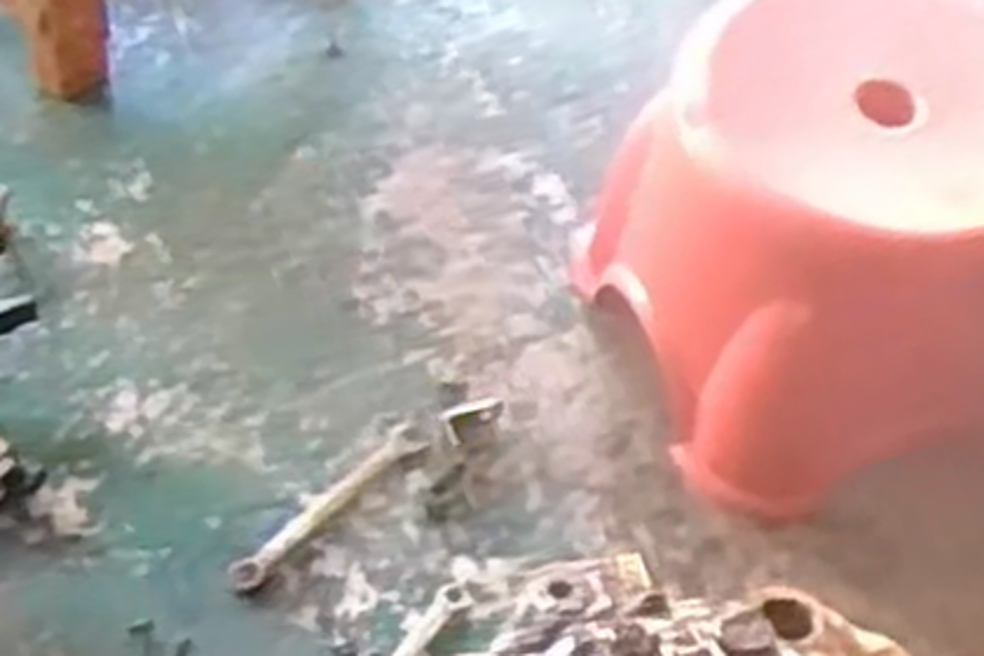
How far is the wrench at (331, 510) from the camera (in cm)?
104.0
